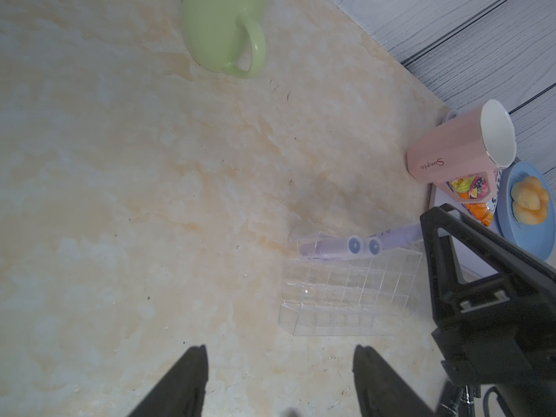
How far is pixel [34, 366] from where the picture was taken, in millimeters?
Roughly 173 mm.

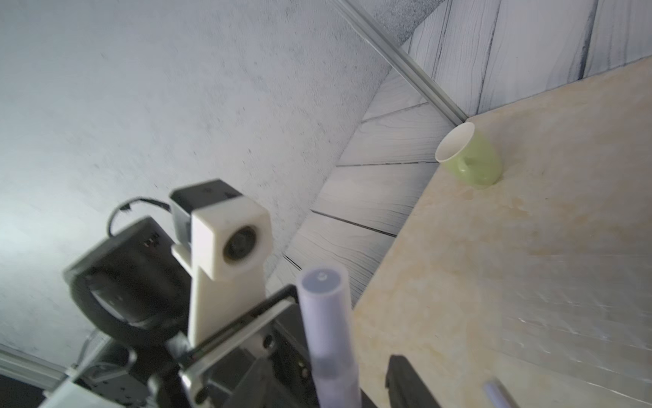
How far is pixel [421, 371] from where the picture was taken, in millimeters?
Roughly 376 mm.

